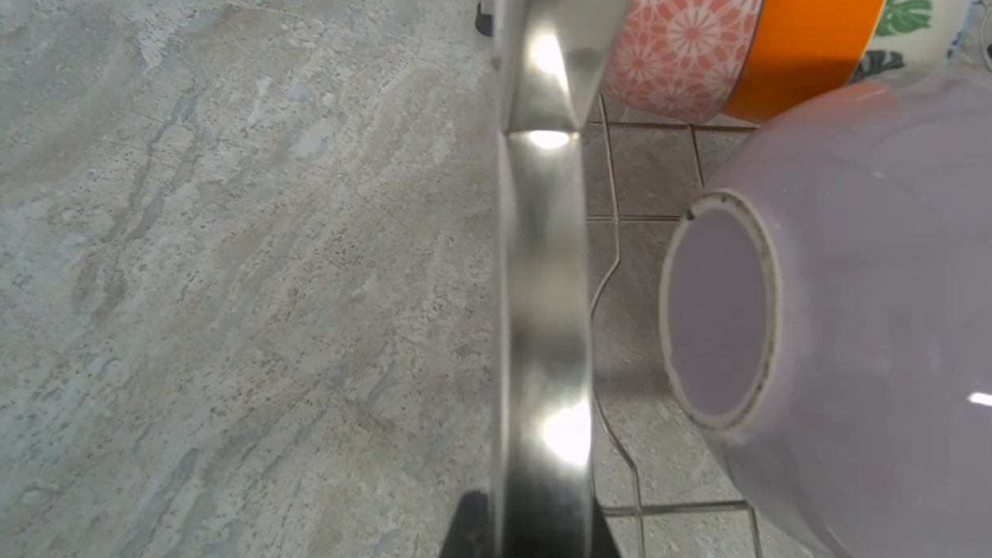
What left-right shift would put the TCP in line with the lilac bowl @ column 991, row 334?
0.07 meters right
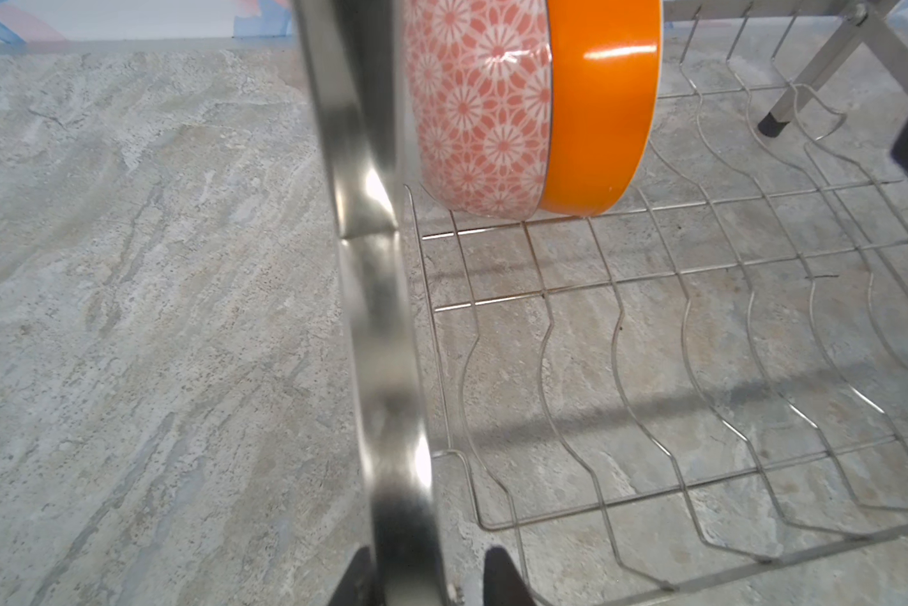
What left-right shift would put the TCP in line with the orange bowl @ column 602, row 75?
0.06 meters right
